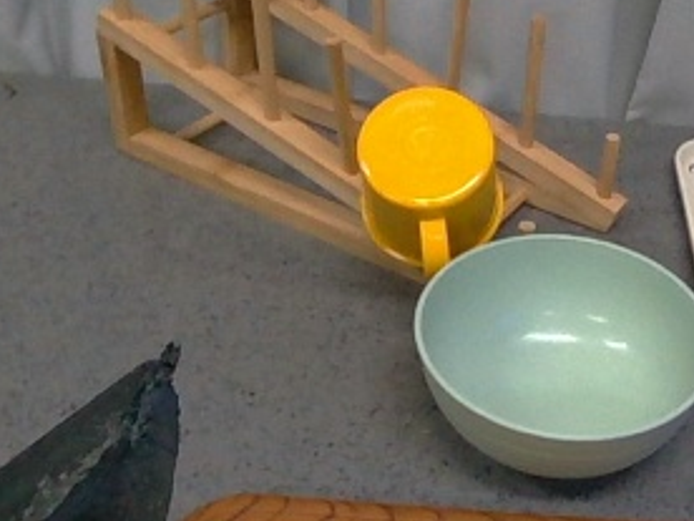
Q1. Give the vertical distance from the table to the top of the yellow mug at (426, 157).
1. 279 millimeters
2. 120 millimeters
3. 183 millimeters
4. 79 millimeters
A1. 2.

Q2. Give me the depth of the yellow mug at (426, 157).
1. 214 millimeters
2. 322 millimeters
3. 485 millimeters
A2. 3.

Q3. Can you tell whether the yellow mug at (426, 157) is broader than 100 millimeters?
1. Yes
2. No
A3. 2.

